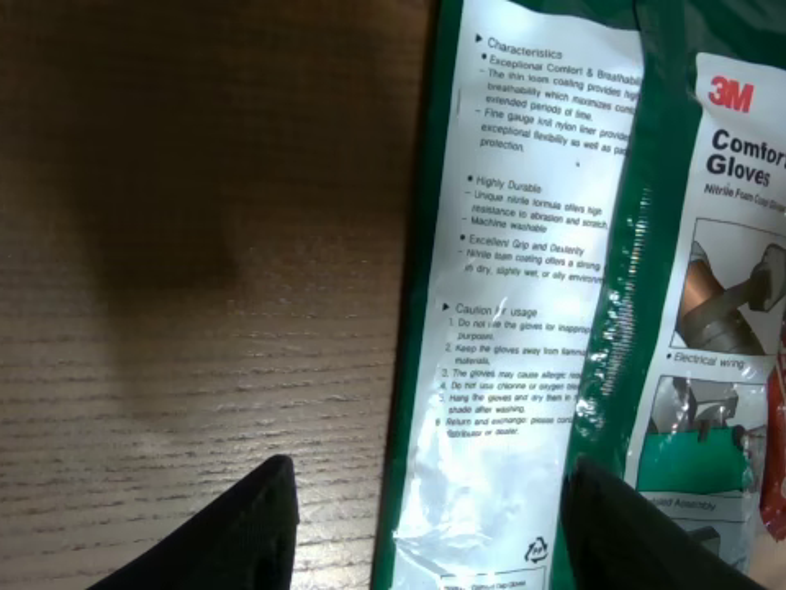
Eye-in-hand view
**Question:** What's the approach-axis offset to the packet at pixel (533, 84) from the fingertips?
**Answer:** 3.1 inches

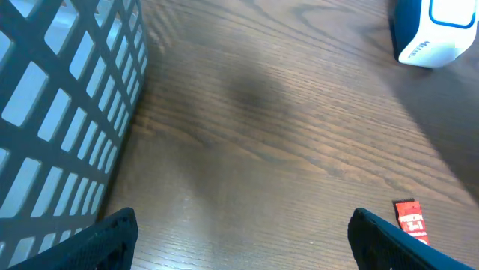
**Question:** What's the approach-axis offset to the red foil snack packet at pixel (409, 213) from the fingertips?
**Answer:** 6.3 inches

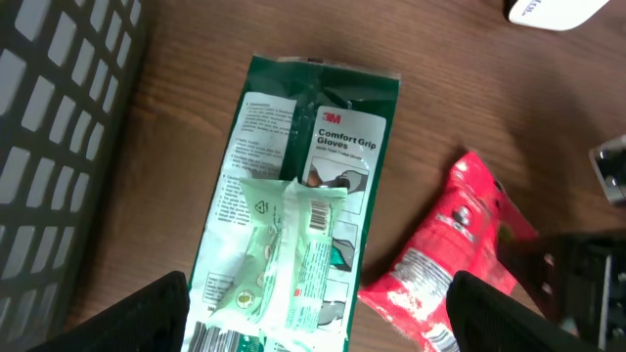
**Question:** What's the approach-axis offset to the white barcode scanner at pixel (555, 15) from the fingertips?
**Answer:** 12.1 inches

